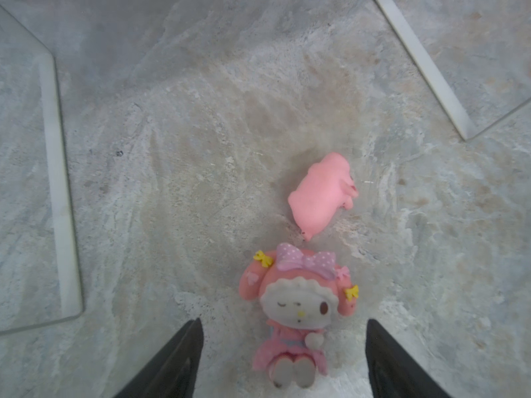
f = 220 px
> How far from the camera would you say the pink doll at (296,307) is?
10.1 centimetres.
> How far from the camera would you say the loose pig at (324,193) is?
12.3 centimetres.
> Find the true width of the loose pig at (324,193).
2.6 centimetres.
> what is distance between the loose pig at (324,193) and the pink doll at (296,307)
5.7 centimetres.
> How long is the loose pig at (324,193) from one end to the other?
4.0 centimetres.
